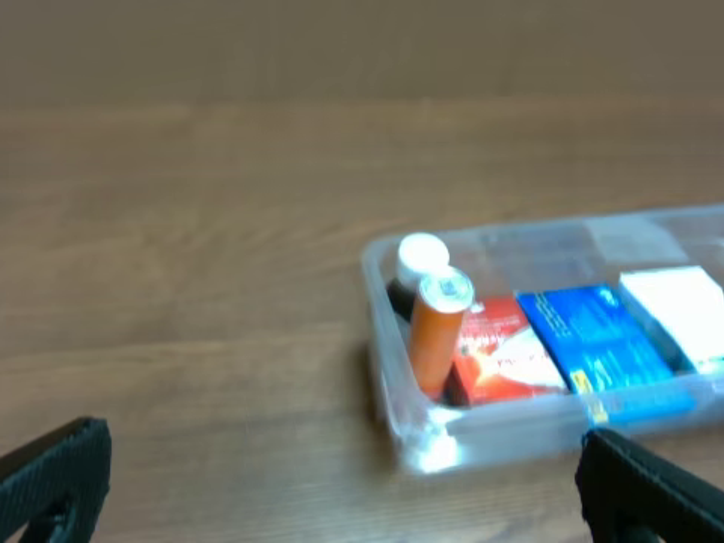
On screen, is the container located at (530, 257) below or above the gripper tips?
The container located at (530, 257) appears above the gripper tips in the picture.

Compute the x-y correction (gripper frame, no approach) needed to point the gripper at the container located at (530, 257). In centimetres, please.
Go 13.7 cm to the right and 7.5 cm down.

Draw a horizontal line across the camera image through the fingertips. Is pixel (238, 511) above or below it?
Pixel (238, 511) appears below the fingertips in the camera image.

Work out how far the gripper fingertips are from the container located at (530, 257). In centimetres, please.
Around 30.0 cm to the container located at (530, 257).

